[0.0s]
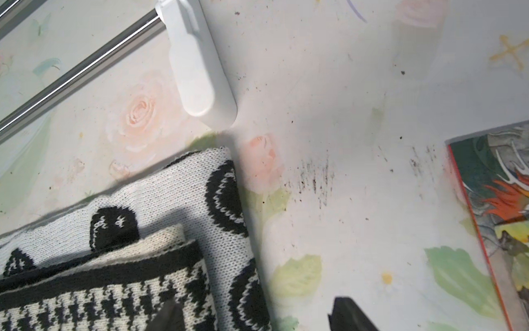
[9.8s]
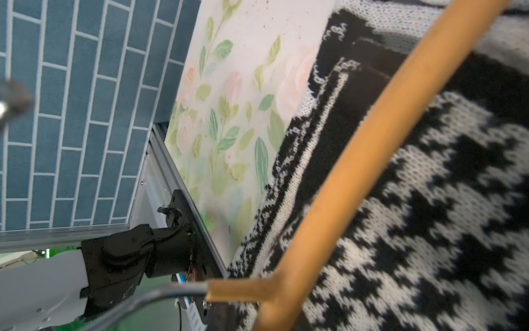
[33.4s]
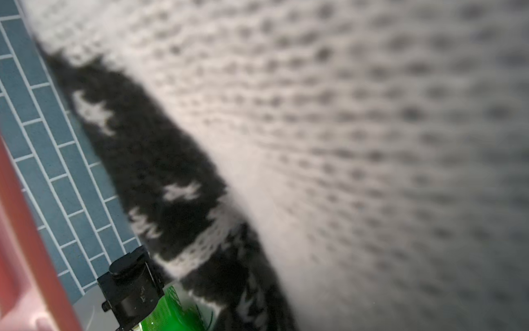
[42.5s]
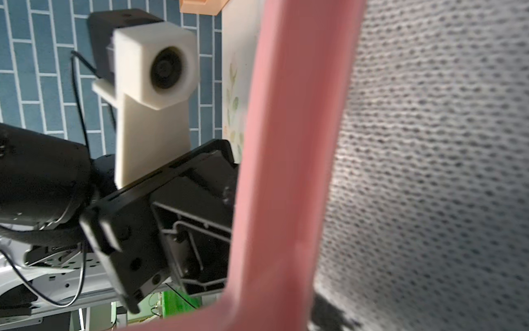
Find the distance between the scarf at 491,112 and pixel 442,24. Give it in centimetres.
In the real scene, the scarf at 491,112 and pixel 442,24 are separated by 2.2 centimeters, point to point.

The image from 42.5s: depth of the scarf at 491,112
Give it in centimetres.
The scarf at 491,112 is at a depth of 6.6 centimeters.

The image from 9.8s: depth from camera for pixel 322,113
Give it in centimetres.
From the lens, pixel 322,113 is about 19.9 centimeters away.

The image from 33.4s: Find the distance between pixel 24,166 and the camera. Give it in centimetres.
From the lens, pixel 24,166 is about 55.7 centimeters away.

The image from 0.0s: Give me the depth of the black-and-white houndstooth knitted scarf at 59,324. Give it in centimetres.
The distance from the camera to the black-and-white houndstooth knitted scarf at 59,324 is 23.4 centimeters.

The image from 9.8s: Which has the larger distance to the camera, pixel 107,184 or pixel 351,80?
Of pixel 107,184 and pixel 351,80, the one with the larger depth is pixel 107,184.

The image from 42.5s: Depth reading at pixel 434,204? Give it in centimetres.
Relative to the camera, pixel 434,204 sits at a depth of 8.0 centimeters.

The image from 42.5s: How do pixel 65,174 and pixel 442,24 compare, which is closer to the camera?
Of pixel 65,174 and pixel 442,24, the one in front from the camera's view is pixel 442,24.

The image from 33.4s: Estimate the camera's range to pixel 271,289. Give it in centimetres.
Pixel 271,289 is at a depth of 7.6 centimeters.

